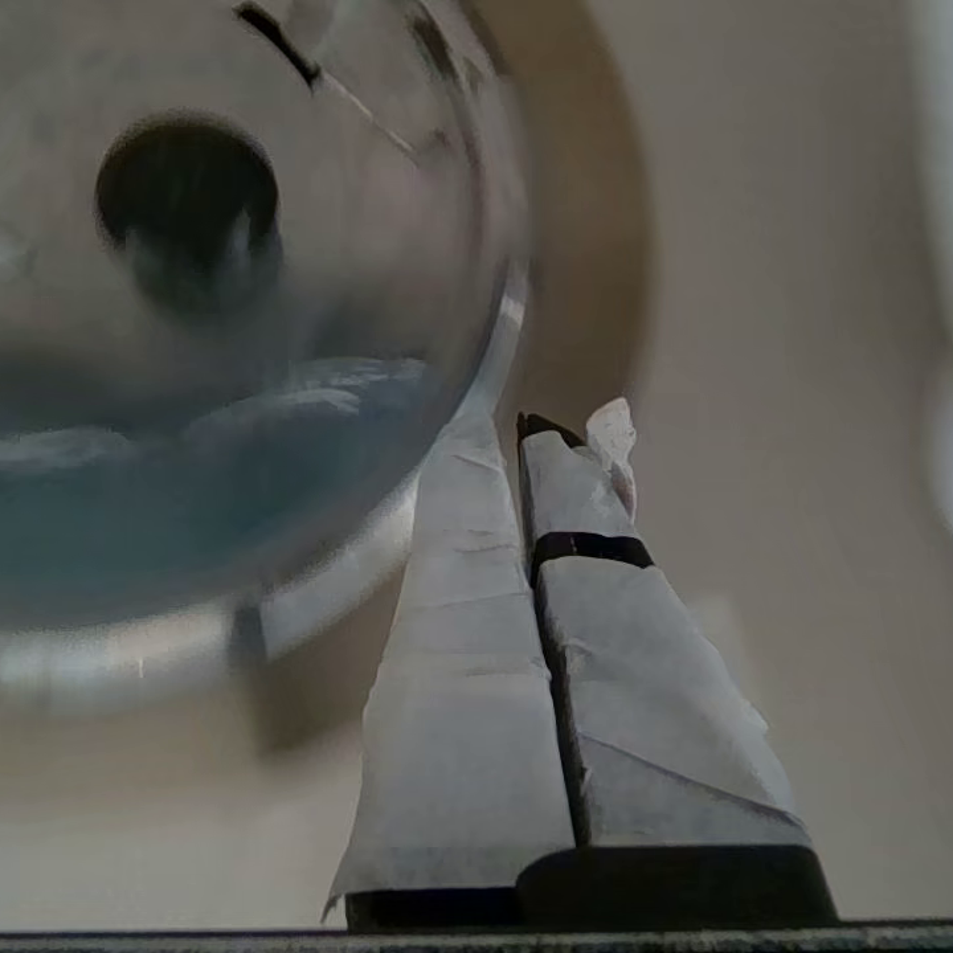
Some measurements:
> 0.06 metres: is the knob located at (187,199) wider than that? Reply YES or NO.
NO
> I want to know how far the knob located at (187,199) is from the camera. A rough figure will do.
23 centimetres
